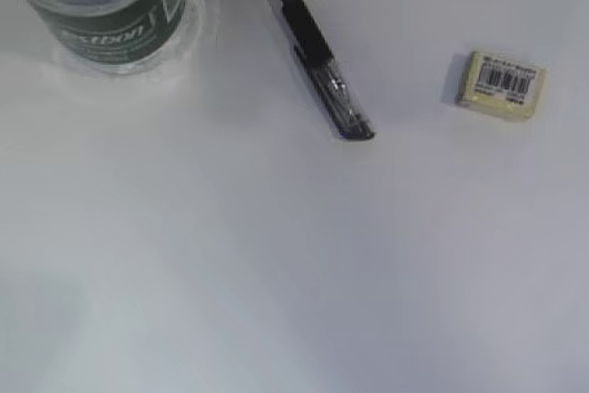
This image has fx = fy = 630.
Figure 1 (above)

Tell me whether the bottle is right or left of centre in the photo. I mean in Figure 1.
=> left
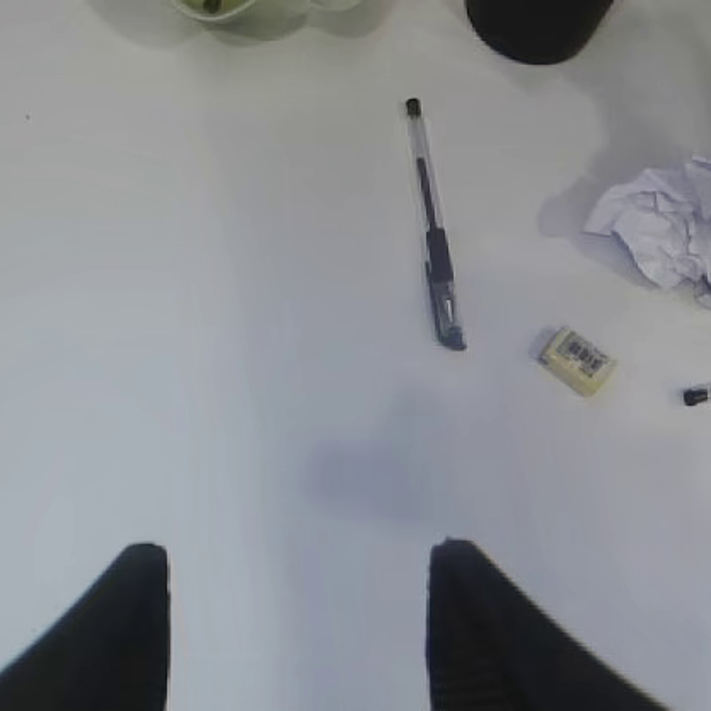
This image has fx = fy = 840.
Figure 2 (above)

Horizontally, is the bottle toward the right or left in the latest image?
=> right
